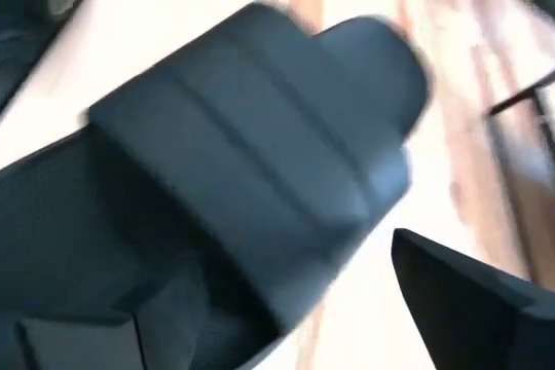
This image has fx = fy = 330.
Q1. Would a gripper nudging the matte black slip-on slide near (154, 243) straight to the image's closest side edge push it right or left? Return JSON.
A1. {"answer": "left"}

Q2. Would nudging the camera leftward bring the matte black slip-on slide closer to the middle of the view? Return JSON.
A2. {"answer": "yes"}

